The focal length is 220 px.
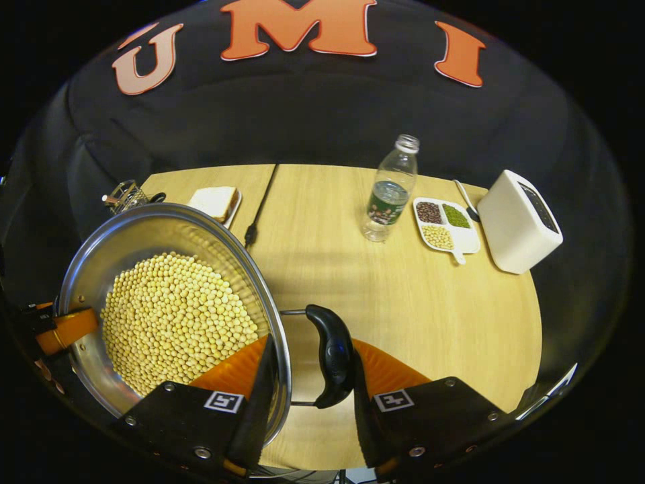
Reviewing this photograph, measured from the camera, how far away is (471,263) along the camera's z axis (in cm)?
24.7

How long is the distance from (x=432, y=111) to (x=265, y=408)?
1.770ft

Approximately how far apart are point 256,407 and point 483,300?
0.902 ft

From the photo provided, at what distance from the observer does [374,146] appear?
0.425m

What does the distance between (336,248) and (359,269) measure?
0.131 feet

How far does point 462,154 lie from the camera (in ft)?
1.302

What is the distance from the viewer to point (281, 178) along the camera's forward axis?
34.1cm

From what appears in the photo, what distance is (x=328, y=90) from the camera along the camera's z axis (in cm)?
32.1

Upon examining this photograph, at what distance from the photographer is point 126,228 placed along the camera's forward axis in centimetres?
15.2

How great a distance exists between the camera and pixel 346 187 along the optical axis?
32.9 centimetres

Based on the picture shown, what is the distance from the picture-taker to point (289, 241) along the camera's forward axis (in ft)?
0.852

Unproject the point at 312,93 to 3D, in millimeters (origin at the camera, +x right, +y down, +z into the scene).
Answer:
(-12, -333, 331)

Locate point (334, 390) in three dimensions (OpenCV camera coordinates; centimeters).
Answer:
(0.9, 9.7, 9.6)

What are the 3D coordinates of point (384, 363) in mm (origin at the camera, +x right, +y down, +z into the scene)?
(36, 76, 99)

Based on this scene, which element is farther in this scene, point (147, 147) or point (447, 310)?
point (147, 147)

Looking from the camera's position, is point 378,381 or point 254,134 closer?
point 378,381

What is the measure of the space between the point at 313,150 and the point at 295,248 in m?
0.301

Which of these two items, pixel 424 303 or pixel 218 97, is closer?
pixel 424 303

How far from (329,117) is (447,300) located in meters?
0.426

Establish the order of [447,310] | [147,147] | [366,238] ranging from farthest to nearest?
[147,147], [366,238], [447,310]

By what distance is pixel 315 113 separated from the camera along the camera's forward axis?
373mm

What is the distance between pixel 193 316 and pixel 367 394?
0.174 metres

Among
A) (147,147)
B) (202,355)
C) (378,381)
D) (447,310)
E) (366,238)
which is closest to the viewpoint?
(378,381)
